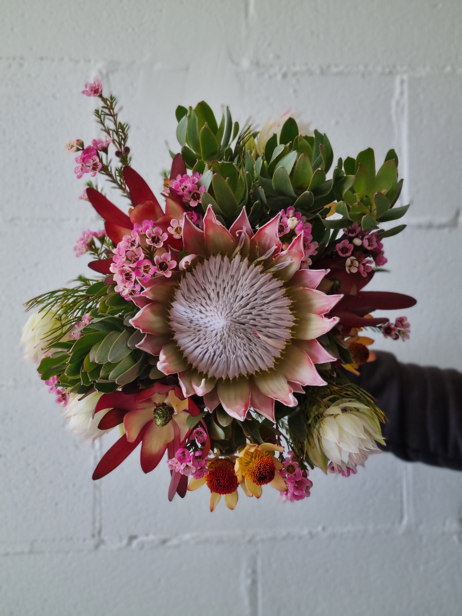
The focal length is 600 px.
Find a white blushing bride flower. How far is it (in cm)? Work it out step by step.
Pixel: (348, 434)
Opposite edges: (340, 472), (355, 400)
Span in pixels = sqrt((355 - 340)**2 + (472 - 400)**2) = 74 px
Physical span ~ 6.3 cm
Depth = focal length * physical span / span in pixels = 600 * 6.3 / 74 = 51.1 cm
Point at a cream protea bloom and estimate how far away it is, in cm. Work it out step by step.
Pixel: (238, 318)
Opposite edges: (205, 214), (273, 419)
Span in pixels = sqrt((273 - 205)**2 + (419 - 214)**2) = 216 px
Physical span ~ 18.9 cm
Depth = focal length * physical span / span in pixels = 600 * 18.9 / 216 = 52.5 cm
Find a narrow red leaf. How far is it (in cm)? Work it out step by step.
Pixel: (116, 455)
Opposite edges: (92, 478), (146, 424)
Span in pixels = sqrt((146 - 92)**2 + (478 - 424)**2) = 76 px
Physical span ~ 6.9 cm
Depth = focal length * physical span / span in pixels = 600 * 6.9 / 76 = 54.5 cm
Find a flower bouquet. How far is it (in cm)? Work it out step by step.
Pixel: (225, 307)
Opposite edges: (182, 495), (265, 125)
Span in pixels = sqrt((265 - 182)**2 + (495 - 125)**2) = 379 px
Physical span ~ 33.5 cm
Depth = focal length * physical span / span in pixels = 600 * 33.5 / 379 = 53.0 cm
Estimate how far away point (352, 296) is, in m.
0.55
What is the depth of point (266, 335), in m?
0.53
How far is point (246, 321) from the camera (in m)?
0.52
